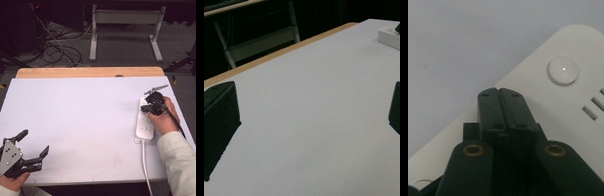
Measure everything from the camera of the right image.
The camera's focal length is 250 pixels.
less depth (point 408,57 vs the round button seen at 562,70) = the round button seen at 562,70
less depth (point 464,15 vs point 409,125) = point 409,125
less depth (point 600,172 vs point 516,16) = point 600,172
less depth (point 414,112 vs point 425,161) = point 425,161
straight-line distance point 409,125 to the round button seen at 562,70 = 0.085 metres
